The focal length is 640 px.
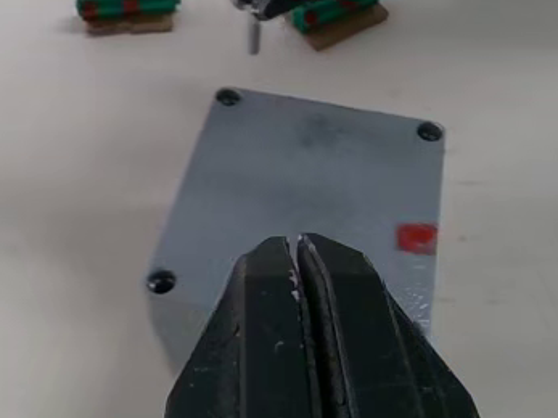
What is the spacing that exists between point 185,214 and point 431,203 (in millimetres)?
68

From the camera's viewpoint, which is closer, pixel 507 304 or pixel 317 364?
pixel 317 364

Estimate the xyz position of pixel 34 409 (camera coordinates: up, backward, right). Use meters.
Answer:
(-0.063, -0.194, -0.077)

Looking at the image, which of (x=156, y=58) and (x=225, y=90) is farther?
(x=156, y=58)

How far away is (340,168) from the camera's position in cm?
18.4

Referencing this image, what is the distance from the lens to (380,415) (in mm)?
61

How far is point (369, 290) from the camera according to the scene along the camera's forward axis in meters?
0.075

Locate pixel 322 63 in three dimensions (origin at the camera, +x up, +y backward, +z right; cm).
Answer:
(6.6, -29.0, 1.9)

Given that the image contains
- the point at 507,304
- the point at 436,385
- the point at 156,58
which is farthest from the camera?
the point at 156,58

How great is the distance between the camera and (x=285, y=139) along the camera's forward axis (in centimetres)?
19.1

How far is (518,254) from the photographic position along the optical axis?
23.4 cm

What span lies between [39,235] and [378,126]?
129mm

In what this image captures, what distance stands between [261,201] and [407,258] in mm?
42

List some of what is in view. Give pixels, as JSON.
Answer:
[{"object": "small screw", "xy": [250, 29]}]

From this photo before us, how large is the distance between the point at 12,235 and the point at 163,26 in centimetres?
12.5

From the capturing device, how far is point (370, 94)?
0.280 m

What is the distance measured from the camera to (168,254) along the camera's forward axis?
170 millimetres

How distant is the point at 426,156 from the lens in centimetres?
18.7
